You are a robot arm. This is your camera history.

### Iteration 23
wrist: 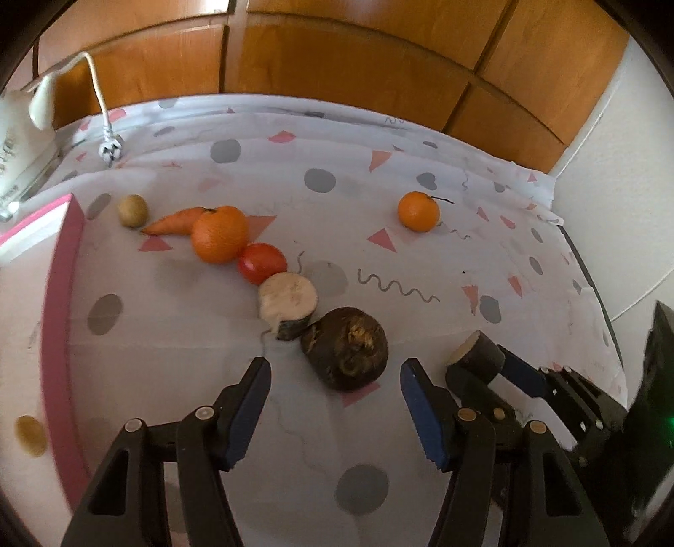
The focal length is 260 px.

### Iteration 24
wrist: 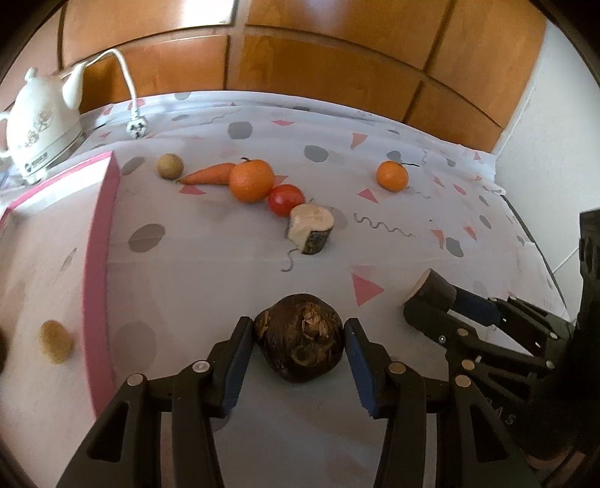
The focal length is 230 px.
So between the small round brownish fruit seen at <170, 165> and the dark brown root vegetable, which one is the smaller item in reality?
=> the small round brownish fruit
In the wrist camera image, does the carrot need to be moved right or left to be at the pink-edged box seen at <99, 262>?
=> left
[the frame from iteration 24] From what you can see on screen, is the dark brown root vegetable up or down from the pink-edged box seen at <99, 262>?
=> down
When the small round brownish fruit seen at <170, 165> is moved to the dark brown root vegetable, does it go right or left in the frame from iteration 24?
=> right
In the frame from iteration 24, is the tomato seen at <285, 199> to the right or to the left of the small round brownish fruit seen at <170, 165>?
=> right
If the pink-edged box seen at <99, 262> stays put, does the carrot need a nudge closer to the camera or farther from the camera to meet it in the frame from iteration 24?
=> closer
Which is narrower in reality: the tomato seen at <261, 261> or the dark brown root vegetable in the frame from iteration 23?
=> the tomato
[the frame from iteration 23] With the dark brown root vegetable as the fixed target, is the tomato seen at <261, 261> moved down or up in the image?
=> down
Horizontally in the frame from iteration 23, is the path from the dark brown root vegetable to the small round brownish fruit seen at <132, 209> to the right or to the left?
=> left
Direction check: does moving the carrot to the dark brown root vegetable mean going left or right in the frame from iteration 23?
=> right
